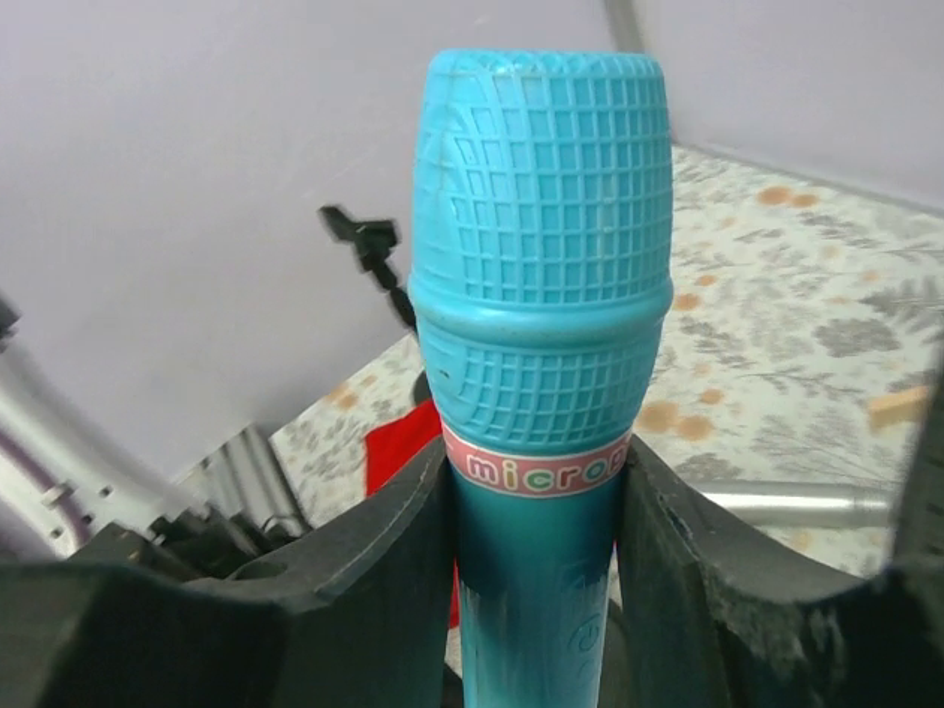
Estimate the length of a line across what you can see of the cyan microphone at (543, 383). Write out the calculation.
Actual size ≈ 3.7 cm
Opposite edges: (430, 383), (648, 383)
Apparent size = 648 - 430 = 218 px
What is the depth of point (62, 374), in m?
0.713
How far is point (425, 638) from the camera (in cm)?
9.7
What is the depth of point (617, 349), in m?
0.101
